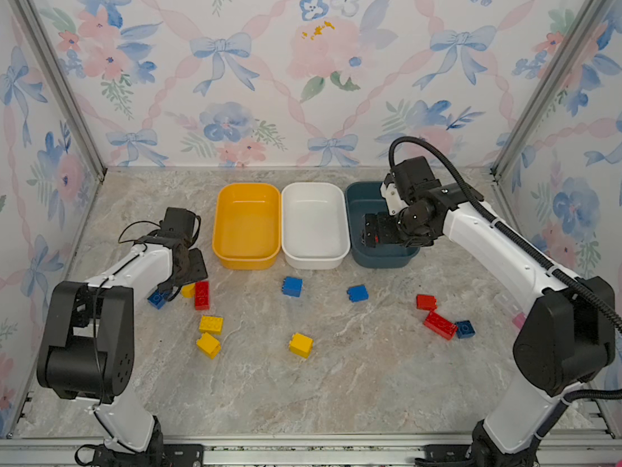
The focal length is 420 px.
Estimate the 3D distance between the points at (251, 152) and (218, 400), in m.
0.676
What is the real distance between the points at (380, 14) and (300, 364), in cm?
77.8
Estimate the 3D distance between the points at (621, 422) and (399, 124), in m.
0.813
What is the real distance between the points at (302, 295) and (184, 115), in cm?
56.9
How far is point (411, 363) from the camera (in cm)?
88.1
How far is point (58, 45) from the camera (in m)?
0.963
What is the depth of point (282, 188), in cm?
109.9
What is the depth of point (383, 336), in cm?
91.6
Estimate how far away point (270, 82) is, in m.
1.053
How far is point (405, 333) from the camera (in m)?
0.921
